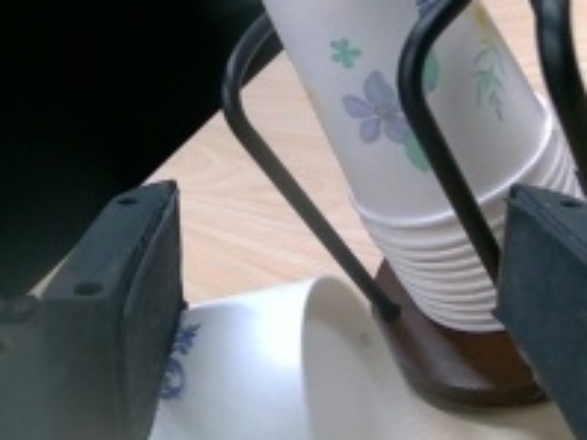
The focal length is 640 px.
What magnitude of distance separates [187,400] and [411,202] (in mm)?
124

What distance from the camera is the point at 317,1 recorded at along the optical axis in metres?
0.17

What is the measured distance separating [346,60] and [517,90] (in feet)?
0.17

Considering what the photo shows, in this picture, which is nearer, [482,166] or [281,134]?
[482,166]

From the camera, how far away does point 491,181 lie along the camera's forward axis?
0.609 ft

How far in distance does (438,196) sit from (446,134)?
2.0 centimetres

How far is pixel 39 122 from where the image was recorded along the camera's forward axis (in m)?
1.05

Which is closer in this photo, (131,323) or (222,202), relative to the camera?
(131,323)

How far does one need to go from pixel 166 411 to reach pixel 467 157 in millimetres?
126

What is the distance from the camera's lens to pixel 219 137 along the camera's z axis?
0.52 meters

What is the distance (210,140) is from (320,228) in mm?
316

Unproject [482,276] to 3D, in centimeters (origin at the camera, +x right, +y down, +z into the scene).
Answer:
(6.0, 1.8, 20.5)

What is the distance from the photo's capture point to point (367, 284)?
24.3 centimetres

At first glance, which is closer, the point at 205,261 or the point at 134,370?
the point at 134,370

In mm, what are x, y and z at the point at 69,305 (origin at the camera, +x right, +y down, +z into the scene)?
(-24, 9, 67)

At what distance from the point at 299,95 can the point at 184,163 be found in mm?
109

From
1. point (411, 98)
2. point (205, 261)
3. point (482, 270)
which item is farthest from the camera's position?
point (205, 261)

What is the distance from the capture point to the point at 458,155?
0.18 metres

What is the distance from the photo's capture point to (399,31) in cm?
16.6

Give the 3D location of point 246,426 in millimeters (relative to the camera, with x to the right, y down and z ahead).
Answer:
(-6, 26, 81)

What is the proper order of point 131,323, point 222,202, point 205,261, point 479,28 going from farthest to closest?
point 222,202 > point 205,261 > point 479,28 > point 131,323

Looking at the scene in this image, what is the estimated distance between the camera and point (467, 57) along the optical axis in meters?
0.17

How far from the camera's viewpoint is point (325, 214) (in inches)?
13.97
